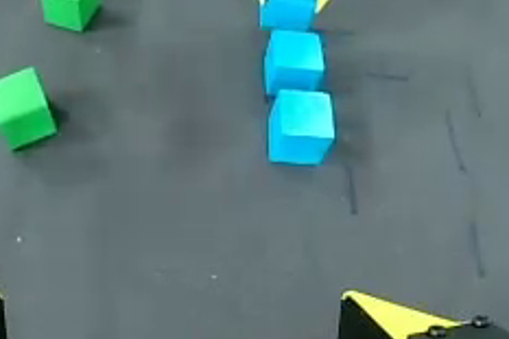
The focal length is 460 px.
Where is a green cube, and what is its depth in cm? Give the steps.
Pixel: (16, 97)
Opposite edges: (8, 77), (32, 141)
Size in the image = √((32 − 8)² + (141 − 77)²) = 68 px
True size ≈ 3.8 cm
Depth = focal length × true size / size in the image = 460 × 3.8 / 68 = 25.7 cm
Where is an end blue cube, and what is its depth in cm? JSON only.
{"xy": [289, 9], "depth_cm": 28.4}
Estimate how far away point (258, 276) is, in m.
0.224
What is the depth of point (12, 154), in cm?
25.3
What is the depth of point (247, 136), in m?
0.267
